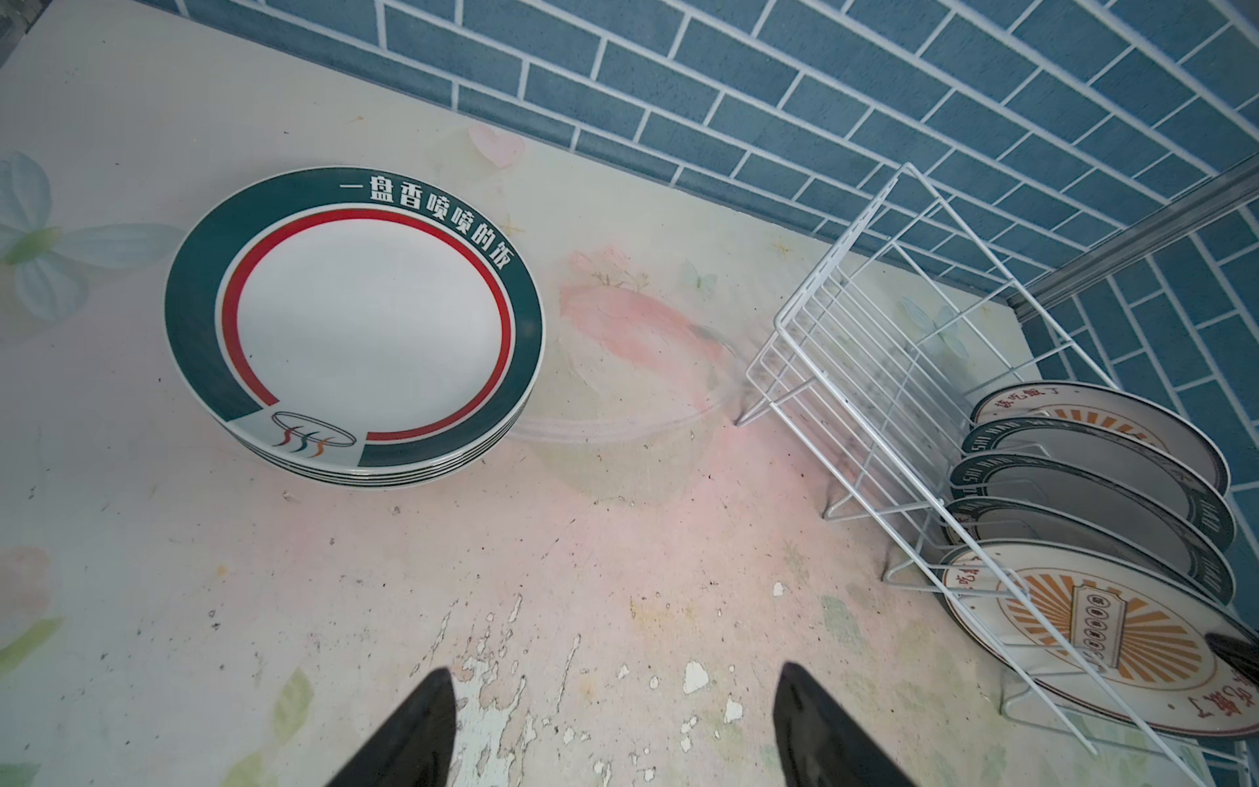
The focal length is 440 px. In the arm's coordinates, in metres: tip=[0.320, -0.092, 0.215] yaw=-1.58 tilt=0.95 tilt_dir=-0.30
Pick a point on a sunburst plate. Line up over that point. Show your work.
Sunburst plate: at (1103, 633)
Going straight down, the gripper lands at: (479, 663)
Offset right in the image ≈ 0.431 m
Offset up in the image ≈ 0.015 m
Image right, in the arm's axes = (cos(yaw), sin(yaw)) = (cos(-1.58), sin(-1.58)) = (-0.009, -1.000)
Image up, in the arm's axes = (-sin(yaw), cos(yaw)) = (1.000, -0.009)
Move = offset right * image right + offset up * image up = 0.431 * (-0.009, -1.000) + 0.015 * (1.000, -0.009) = (0.011, -0.431) m
New position = tip + move = (0.320, -0.092) + (0.011, -0.431) = (0.331, -0.523) m
Length of the move = sqrt(0.011^2 + (-0.431)^2) = 0.431 m
Lined up already (within 0.02 m)? 0.431 >= 0.02, so no
